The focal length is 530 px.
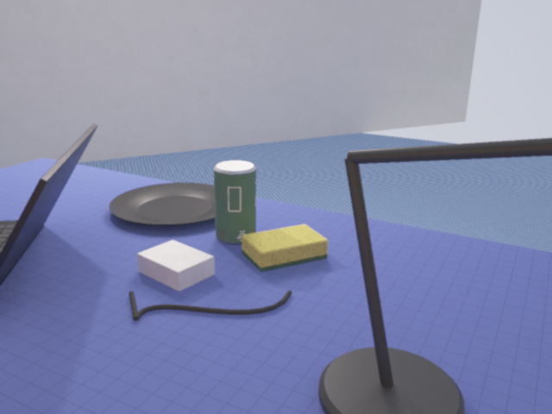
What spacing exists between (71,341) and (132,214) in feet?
1.227

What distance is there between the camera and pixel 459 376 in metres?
0.533

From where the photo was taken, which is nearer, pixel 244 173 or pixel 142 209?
pixel 244 173

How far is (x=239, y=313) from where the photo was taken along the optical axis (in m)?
0.635

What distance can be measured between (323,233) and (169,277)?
292mm

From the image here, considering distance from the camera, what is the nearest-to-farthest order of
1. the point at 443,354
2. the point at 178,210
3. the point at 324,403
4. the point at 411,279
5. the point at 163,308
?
the point at 324,403
the point at 443,354
the point at 163,308
the point at 411,279
the point at 178,210

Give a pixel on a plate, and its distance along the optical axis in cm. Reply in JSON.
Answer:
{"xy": [166, 203], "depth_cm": 100.1}

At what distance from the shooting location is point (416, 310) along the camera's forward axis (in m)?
0.652

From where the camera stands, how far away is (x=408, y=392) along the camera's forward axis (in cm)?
48.3

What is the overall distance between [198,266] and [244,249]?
3.99 inches

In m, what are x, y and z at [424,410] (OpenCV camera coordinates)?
(0.130, 0.178, 0.460)

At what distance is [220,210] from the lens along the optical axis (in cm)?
81.9

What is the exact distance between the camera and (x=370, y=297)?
47.5 cm

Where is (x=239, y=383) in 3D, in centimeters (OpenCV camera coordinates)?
(-3.6, 17.4, 51.9)

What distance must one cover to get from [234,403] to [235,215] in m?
0.364

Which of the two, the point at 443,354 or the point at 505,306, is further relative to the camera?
the point at 505,306

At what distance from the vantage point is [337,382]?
495mm

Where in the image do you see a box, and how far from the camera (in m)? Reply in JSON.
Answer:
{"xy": [176, 265], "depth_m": 0.700}

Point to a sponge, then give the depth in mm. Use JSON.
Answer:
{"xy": [284, 247], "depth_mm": 751}

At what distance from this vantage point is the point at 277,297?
68.0 cm
